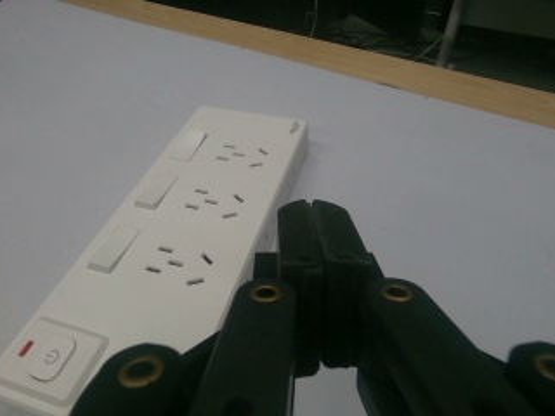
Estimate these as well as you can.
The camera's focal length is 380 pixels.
deeper object, the surface at (529, 134) vs the surface at (11, 49) ... surface at (11, 49)
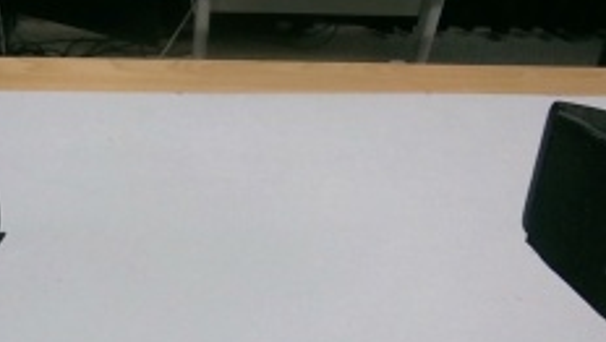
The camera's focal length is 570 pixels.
deeper object, the surface at (293, 264) vs the surface at (466, 155) ... surface at (466, 155)
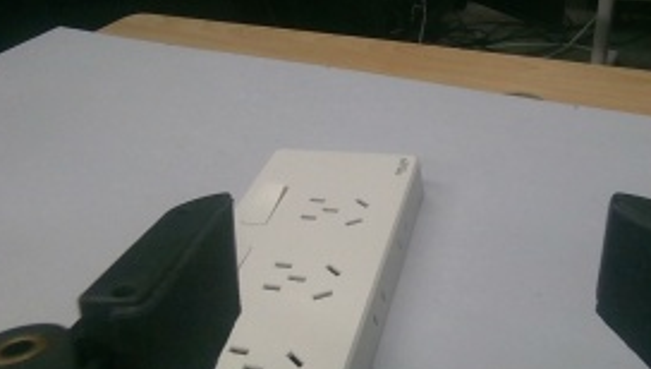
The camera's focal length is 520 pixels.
deeper object, the surface at (305, 92) vs the surface at (443, 180) ... surface at (305, 92)
